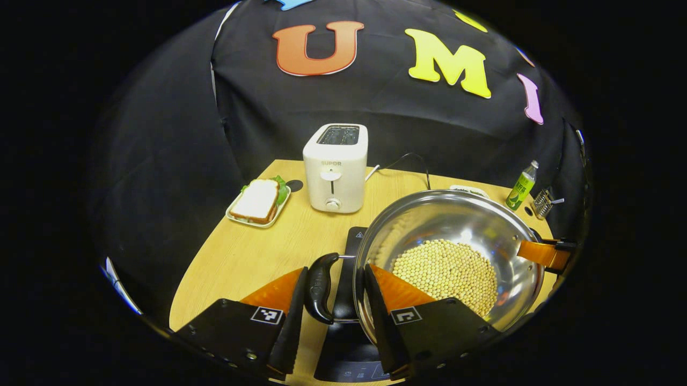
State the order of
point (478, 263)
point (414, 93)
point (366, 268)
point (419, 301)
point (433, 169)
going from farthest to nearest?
1. point (433, 169)
2. point (414, 93)
3. point (478, 263)
4. point (366, 268)
5. point (419, 301)

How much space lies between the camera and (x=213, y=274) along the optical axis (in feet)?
0.730

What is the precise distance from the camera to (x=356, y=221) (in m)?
0.355

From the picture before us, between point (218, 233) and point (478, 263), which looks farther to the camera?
point (218, 233)

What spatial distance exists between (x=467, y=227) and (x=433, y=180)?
311mm

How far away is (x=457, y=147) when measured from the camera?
51.2 centimetres

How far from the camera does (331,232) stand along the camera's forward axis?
32.9 centimetres

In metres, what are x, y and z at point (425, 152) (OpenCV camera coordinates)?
(0.310, -0.184, 0.563)

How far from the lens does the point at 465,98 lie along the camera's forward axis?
38.5cm

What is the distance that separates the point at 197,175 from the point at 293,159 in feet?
1.263

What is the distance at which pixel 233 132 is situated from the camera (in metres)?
0.523

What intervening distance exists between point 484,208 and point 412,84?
1.603 ft

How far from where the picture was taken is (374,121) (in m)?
0.520

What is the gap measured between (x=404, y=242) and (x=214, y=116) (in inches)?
28.00

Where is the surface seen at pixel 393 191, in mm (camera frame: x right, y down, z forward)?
(138, -16, 443)

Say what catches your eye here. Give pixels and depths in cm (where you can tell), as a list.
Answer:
- steel pot (455, 225): 20.8 cm
- toaster (335, 166): 28.0 cm
- wooden table (241, 257): 26.5 cm
- dark cooktop (349, 343)
- sandwich plate (261, 225): 31.2 cm

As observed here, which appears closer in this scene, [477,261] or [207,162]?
[477,261]

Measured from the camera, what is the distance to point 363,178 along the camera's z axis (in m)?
0.319
